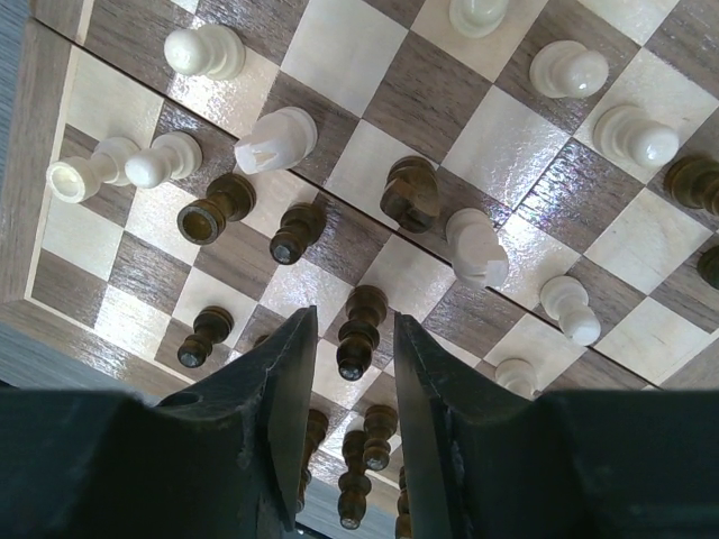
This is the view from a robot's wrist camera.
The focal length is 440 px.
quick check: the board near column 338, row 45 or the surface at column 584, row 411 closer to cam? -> surface at column 584, row 411
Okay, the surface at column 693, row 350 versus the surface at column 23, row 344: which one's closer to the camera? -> surface at column 693, row 350
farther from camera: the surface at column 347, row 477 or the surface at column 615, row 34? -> surface at column 347, row 477
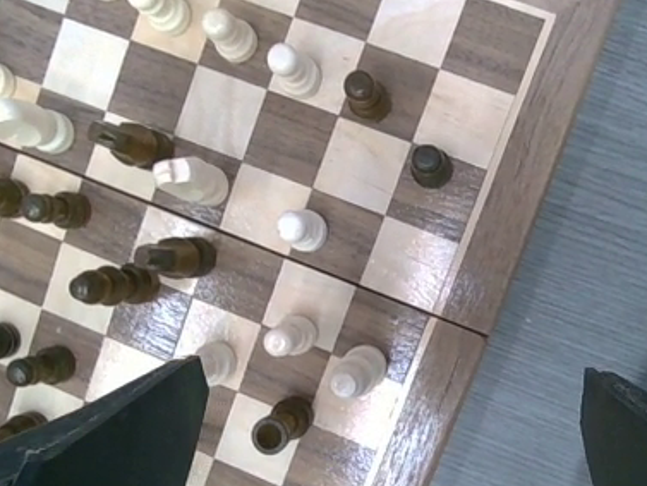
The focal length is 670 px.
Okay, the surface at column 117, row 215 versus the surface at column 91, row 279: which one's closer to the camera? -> surface at column 91, row 279
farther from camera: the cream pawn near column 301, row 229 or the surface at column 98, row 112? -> surface at column 98, row 112
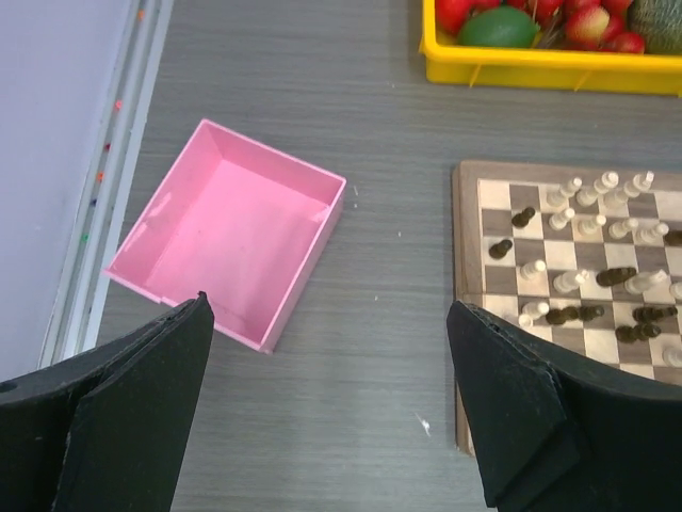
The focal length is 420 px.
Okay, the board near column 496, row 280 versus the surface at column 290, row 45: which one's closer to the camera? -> board near column 496, row 280
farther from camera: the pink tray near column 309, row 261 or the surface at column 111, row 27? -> surface at column 111, row 27
